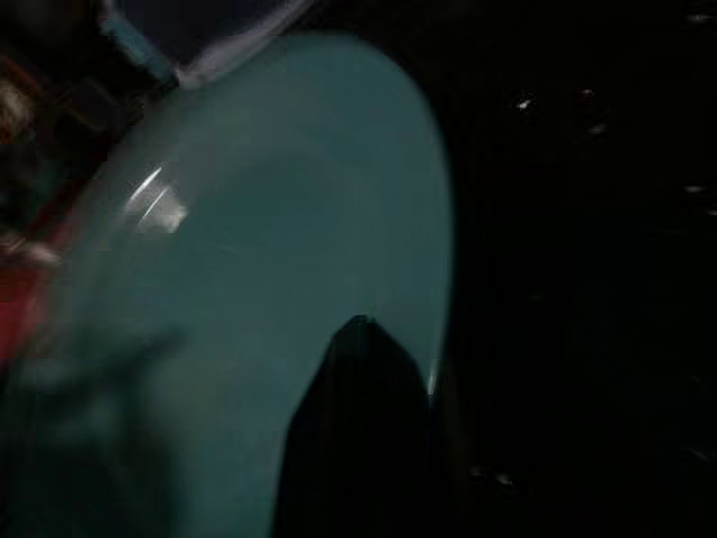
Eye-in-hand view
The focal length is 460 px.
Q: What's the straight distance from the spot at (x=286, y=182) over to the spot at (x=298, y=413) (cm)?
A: Close to 9.6 cm.
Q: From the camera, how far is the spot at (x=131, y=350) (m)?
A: The depth is 0.181 m.
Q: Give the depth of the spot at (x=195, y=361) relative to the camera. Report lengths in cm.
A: Approximately 16.0 cm.
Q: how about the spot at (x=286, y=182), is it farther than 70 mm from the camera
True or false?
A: True
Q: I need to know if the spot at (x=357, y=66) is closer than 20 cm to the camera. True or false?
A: True
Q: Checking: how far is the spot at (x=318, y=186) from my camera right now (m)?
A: About 0.145 m.
